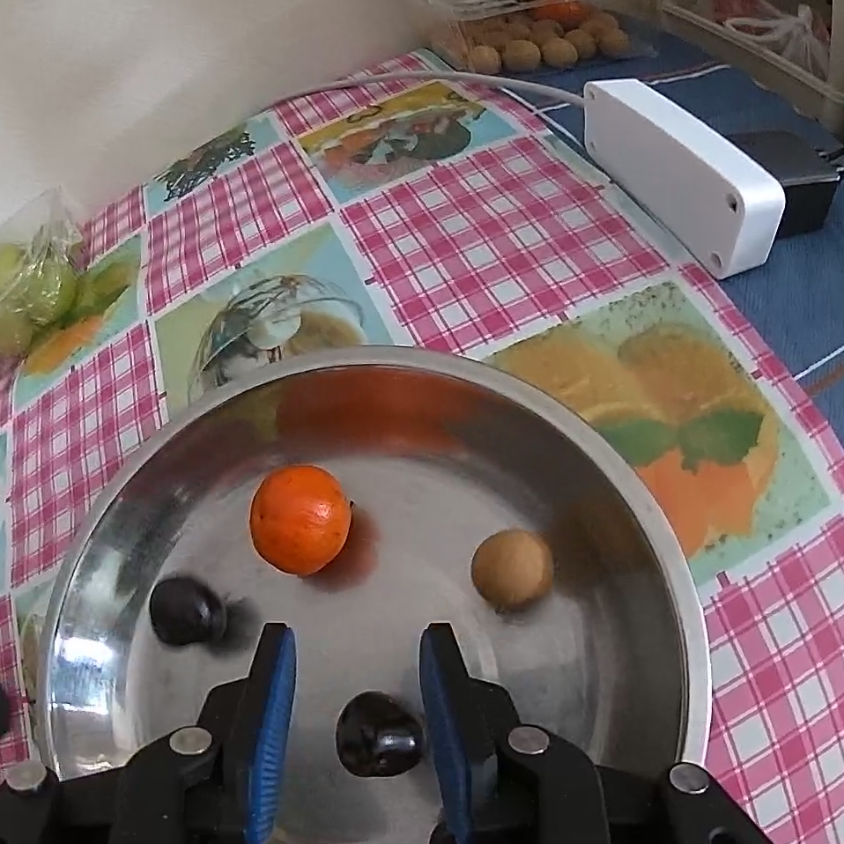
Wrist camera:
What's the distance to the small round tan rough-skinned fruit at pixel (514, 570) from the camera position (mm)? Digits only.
159
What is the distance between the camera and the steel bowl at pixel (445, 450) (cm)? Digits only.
18.8
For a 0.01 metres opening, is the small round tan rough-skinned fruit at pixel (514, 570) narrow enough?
no
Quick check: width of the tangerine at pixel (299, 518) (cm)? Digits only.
3.4
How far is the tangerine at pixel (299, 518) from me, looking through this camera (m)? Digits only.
0.174
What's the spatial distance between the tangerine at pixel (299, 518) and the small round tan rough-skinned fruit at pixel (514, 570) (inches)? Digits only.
2.7
